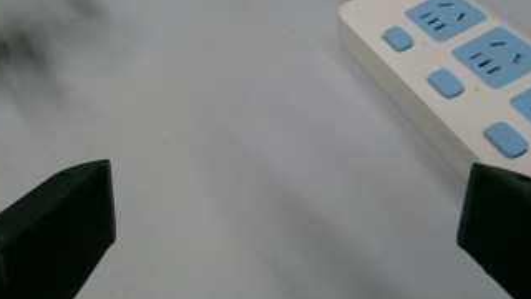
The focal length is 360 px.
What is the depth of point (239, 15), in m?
0.31
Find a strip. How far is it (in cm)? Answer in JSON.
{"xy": [477, 83], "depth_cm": 19.0}
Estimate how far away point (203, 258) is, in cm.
21.0
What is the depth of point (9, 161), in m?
0.29
